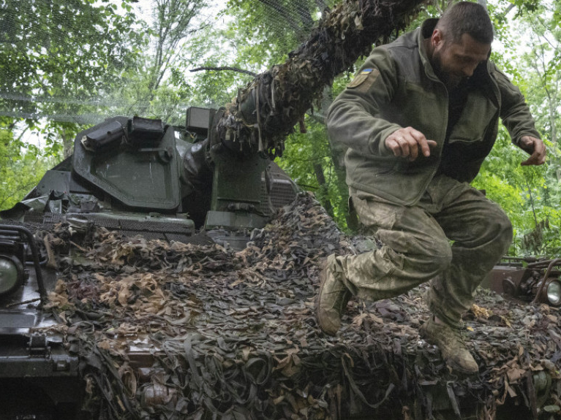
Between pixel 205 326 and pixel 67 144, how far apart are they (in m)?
14.8

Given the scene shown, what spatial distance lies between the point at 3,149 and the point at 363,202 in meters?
14.7

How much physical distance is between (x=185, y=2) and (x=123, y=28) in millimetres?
1420

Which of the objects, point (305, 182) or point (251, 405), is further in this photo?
point (305, 182)

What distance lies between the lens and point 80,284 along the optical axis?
3.62 metres

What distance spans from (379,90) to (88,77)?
9.28 metres

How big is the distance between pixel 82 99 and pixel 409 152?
931 centimetres

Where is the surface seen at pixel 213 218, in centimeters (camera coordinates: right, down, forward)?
(-47, 6, 510)

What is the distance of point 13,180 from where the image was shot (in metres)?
21.0

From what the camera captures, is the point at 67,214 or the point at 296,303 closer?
the point at 296,303

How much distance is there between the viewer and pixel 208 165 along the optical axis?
5.43m

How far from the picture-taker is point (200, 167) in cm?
548

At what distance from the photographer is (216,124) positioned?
5.19 metres

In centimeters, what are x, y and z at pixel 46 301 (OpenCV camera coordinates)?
(-103, 40, 320)

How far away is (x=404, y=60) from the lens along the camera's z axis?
316 cm

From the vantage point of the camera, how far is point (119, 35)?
11.7 meters

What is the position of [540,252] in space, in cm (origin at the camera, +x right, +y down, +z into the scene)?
(368, 60, 996)

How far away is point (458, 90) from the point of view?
3345mm

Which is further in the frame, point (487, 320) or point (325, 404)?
point (487, 320)

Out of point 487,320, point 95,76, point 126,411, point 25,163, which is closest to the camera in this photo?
point 126,411

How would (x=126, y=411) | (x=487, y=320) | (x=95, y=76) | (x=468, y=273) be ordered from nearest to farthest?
(x=126, y=411) < (x=468, y=273) < (x=487, y=320) < (x=95, y=76)

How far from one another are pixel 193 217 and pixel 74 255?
5.91 feet

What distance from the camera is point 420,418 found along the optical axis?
330 cm
